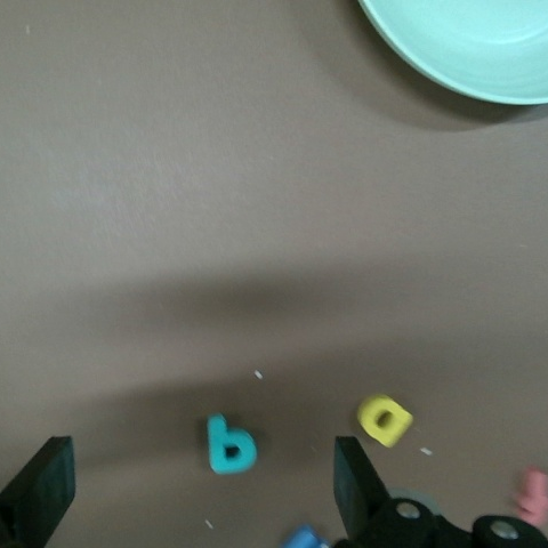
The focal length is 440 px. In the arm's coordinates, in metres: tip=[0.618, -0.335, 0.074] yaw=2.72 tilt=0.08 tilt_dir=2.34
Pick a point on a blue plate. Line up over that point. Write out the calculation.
Blue plate: at (515, 51)
Spot straight below the gripper: (203, 373)
Offset right in the picture ≈ 0.174 m
Offset up in the picture ≈ 0.174 m
Picture right, in the arm's axes = (cos(yaw), sin(yaw)) = (cos(2.72), sin(2.72)) = (-0.912, 0.409)
Picture up, in the arm's axes = (-sin(yaw), cos(yaw)) = (-0.409, -0.912)
Move = offset right * picture right + offset up * picture up = 0.174 * (-0.912, 0.409) + 0.174 * (-0.409, -0.912) = (-0.230, -0.088) m
Goal = tip + move = (0.618, -0.335) + (-0.230, -0.088) = (0.388, -0.423) m
Distance to move = sqrt((-0.230)^2 + (-0.088)^2) = 0.246 m
Lined up already (within 0.02 m)? 0.246 >= 0.02, so no
